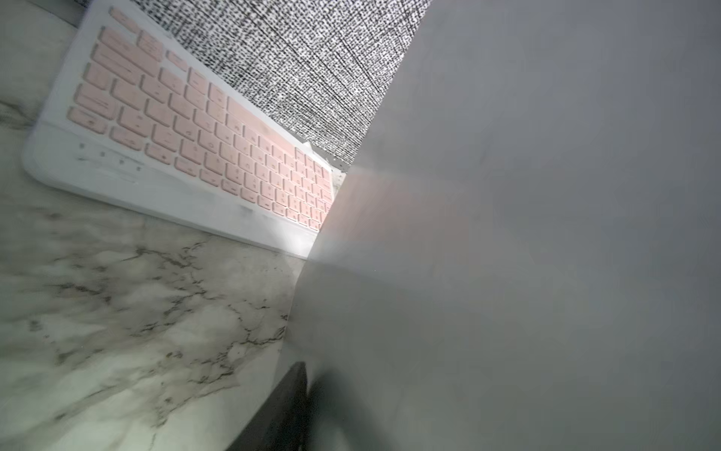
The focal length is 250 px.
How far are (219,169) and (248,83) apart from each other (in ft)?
0.404

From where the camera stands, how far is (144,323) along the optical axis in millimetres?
136

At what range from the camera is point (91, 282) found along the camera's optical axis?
4.88 inches

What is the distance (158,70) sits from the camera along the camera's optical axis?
0.611 feet

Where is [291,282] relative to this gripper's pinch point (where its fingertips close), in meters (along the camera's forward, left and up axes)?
(0.144, 0.073, 0.004)

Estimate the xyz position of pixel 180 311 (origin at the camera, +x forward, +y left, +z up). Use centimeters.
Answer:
(15.3, 11.5, -4.7)

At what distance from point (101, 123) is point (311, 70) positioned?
20.4 centimetres

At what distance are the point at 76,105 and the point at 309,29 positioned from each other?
7.70 inches

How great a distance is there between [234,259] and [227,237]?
0.017 metres

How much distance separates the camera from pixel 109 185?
14.0 centimetres

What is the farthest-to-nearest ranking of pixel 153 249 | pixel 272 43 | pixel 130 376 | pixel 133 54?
1. pixel 272 43
2. pixel 133 54
3. pixel 153 249
4. pixel 130 376

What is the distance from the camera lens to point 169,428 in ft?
0.431

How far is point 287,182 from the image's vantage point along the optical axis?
0.910ft

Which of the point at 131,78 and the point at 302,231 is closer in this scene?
the point at 131,78

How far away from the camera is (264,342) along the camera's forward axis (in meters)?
0.195

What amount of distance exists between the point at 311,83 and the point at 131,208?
0.230 metres

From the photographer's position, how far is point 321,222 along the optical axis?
313mm

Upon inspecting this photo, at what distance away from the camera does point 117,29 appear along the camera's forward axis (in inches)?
6.70

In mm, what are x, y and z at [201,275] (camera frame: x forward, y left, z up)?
(170, 113, -29)

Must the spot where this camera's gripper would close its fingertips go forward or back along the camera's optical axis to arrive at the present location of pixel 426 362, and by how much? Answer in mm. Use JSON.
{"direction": "back", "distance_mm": 37}

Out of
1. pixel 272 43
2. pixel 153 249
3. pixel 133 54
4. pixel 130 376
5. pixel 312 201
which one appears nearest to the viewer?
pixel 130 376

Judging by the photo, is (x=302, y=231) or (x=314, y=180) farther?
(x=314, y=180)

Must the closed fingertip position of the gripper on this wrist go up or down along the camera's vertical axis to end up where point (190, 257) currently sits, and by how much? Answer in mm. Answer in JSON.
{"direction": "up", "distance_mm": 33}

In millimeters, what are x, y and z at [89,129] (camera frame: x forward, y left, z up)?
(140, 155, 52)

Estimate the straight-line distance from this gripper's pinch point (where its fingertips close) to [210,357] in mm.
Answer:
121

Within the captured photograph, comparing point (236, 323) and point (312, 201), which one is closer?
point (236, 323)

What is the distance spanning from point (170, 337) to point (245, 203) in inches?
4.27
